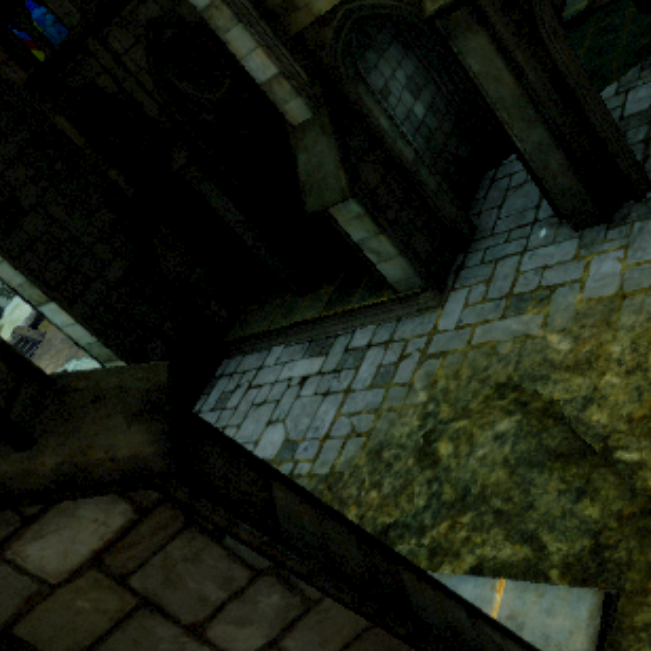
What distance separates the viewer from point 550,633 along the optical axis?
5.91m

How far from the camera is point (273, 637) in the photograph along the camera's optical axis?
3580 millimetres

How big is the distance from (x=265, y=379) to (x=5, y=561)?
1012 cm

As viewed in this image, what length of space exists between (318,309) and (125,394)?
9.75 meters

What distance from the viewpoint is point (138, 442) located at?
2.94 metres

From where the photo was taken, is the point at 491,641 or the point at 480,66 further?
the point at 480,66

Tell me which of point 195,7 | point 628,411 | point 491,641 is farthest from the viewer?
point 195,7

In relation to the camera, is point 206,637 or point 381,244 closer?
point 206,637

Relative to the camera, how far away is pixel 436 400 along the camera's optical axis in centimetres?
941

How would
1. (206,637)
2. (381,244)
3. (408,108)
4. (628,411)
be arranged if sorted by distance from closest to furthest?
(206,637) → (628,411) → (381,244) → (408,108)

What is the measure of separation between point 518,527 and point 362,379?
4349mm

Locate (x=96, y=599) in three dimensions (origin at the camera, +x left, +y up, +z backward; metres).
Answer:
(1.05, -1.25, -3.27)

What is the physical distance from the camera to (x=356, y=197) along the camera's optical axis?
1024 centimetres

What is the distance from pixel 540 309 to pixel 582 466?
9.23 feet

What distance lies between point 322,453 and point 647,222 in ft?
18.6

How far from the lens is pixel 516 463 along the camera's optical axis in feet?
24.9

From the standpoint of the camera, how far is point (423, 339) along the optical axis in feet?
34.8

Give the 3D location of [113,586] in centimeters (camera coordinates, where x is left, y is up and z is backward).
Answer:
(97, -119, -326)

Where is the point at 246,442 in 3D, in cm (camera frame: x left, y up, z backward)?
(136, -199, -1202)

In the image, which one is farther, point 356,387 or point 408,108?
point 408,108

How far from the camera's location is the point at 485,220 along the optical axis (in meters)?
11.8

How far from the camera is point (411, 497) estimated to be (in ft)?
27.8

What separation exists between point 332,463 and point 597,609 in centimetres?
473
